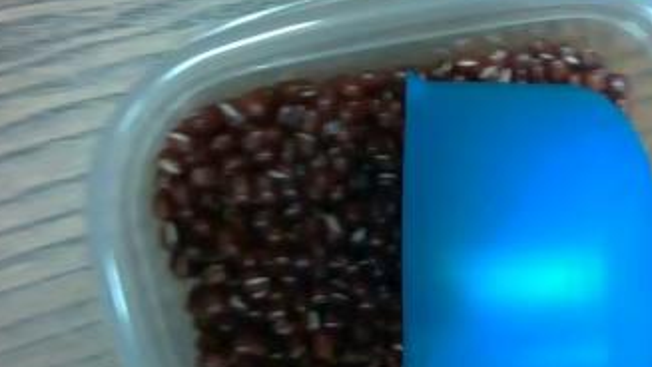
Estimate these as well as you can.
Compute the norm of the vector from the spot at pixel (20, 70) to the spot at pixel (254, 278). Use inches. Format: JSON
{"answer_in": 3.9}
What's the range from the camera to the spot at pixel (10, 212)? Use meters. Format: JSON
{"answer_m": 0.209}
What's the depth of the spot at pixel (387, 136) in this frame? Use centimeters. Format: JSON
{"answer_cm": 17.8}
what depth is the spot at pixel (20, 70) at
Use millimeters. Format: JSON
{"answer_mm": 209}
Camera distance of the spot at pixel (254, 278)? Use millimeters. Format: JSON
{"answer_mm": 171}
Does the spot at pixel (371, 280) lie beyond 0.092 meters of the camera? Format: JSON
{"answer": true}
